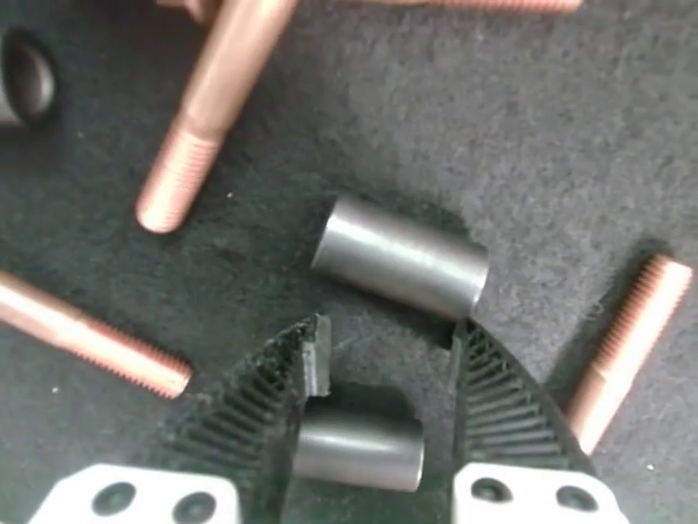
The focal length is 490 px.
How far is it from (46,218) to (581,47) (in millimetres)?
126

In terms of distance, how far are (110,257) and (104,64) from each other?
0.046 meters

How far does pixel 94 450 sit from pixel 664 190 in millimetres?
172

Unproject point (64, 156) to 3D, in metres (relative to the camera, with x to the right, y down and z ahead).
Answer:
(-0.069, -0.024, 0.114)

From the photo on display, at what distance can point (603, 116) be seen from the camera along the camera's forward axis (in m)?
0.104

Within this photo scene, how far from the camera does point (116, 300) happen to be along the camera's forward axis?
0.425 feet

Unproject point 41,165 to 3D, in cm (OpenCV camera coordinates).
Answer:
(-7.5, -2.3, 11.5)

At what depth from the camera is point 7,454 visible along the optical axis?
0.153m

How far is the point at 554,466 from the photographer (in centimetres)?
8.3

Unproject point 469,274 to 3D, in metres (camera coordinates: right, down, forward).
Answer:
(0.024, 0.003, 0.110)

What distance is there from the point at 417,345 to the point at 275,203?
5.3cm

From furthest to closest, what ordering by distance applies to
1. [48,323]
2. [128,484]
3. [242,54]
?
[48,323] > [242,54] > [128,484]

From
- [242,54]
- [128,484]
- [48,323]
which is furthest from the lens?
[48,323]

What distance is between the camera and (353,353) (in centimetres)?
13.4

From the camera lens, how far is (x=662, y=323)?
0.119 metres

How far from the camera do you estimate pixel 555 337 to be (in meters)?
0.126

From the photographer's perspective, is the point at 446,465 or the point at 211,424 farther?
the point at 446,465

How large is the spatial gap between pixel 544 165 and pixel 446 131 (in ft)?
0.075

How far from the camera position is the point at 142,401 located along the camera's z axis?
0.471 feet

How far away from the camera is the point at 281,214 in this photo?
0.388ft

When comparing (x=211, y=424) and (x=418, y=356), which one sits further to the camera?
(x=418, y=356)

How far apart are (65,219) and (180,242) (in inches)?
1.07

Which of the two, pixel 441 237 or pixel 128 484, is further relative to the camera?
pixel 441 237
